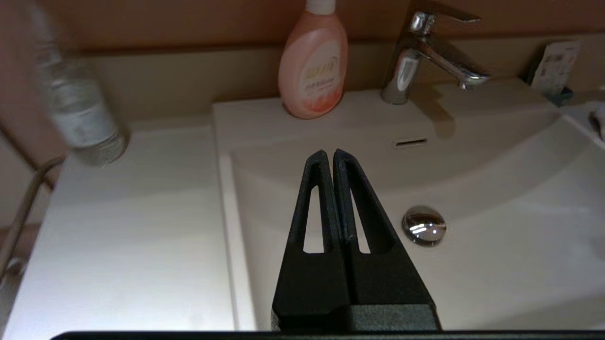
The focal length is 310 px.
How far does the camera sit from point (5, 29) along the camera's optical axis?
36.1 cm

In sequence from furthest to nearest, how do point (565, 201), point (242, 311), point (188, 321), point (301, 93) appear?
1. point (565, 201)
2. point (301, 93)
3. point (188, 321)
4. point (242, 311)

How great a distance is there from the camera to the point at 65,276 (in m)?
0.346

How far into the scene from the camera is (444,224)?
19.34 inches

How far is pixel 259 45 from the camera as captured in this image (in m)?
0.461

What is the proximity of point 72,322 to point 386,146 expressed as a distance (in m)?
0.466

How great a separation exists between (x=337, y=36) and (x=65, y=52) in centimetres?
33.0

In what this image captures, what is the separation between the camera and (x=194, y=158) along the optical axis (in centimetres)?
48.3

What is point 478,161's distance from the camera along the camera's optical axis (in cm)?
55.7

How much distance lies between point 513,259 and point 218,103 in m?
0.516

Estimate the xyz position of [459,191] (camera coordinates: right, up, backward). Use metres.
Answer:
(0.280, -0.028, -0.545)

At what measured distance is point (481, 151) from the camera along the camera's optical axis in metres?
0.551

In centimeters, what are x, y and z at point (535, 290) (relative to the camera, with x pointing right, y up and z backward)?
(32.5, -16.1, -42.2)

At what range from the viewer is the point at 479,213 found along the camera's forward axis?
1.684 feet

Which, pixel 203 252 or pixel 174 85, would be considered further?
pixel 174 85

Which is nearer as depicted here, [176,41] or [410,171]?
[176,41]

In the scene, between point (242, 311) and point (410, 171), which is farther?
point (410, 171)

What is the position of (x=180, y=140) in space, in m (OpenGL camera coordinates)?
(-0.204, 0.059, -0.510)

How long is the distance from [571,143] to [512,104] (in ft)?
0.370

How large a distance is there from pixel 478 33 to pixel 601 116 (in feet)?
1.065

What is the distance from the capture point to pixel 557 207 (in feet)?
1.635

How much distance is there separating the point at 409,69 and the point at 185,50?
0.335 meters

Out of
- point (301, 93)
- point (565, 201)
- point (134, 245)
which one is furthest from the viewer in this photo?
point (565, 201)
